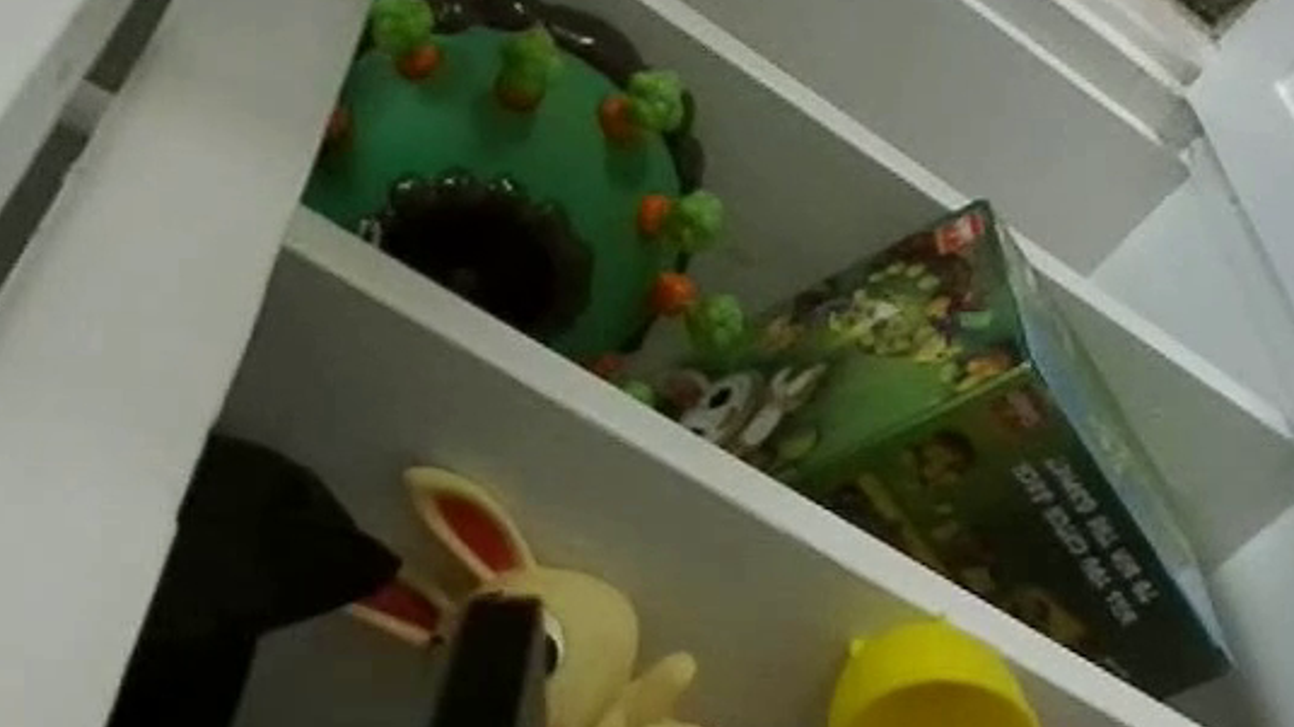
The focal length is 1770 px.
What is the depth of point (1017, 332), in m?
0.67
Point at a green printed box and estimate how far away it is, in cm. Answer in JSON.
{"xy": [993, 460], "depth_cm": 68.0}
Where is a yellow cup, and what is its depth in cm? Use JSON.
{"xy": [933, 720], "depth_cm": 50.2}
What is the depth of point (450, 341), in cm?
44.7
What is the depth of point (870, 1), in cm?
102.7
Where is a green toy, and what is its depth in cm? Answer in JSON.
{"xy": [488, 131], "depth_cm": 67.2}
